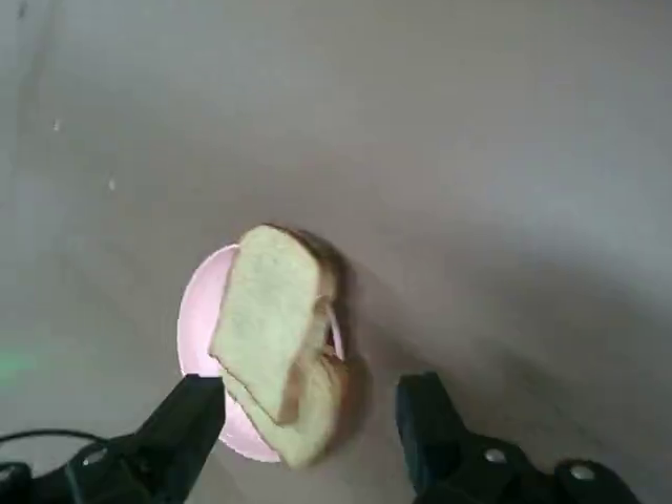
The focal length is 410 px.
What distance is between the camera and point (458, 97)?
0.989 ft

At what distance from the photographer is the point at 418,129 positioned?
31.8cm

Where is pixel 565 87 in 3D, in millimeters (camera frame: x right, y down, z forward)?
(149, -111, 265)

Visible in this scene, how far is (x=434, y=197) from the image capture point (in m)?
0.31

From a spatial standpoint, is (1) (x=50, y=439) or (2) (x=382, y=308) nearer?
(2) (x=382, y=308)

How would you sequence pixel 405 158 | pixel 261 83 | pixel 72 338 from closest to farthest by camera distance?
pixel 405 158
pixel 261 83
pixel 72 338

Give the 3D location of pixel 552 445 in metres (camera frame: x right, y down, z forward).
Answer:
(0.143, 0.127, 0.270)

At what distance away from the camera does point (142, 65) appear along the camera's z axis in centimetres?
49.8

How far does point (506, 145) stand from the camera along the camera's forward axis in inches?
11.19

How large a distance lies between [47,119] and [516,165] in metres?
0.68

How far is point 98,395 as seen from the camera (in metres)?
0.55

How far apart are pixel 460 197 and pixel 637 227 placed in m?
0.11

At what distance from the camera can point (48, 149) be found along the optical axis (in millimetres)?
621

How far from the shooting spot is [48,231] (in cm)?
62.3

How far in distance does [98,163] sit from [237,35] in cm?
28.1

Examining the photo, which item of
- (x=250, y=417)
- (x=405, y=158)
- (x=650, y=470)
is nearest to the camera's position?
(x=650, y=470)

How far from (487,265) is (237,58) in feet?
1.06

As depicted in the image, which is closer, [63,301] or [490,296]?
[490,296]

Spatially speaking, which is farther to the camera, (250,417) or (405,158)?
(250,417)

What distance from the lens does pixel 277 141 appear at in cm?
38.9

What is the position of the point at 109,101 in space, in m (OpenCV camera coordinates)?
(-0.305, -0.206, 0.535)

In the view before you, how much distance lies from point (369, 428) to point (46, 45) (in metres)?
0.72

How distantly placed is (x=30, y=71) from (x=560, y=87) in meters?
0.77
